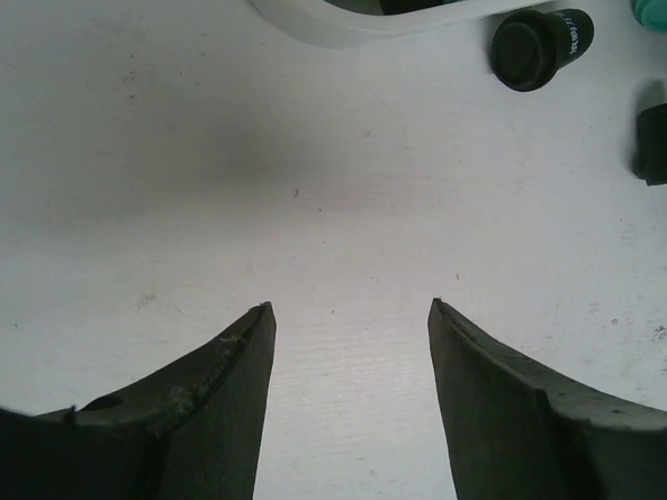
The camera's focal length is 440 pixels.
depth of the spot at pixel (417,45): 213 mm
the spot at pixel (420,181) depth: 226 mm
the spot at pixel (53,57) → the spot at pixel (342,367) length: 191 mm
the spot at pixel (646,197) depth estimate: 272 mm
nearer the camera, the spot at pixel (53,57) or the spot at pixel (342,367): the spot at pixel (53,57)
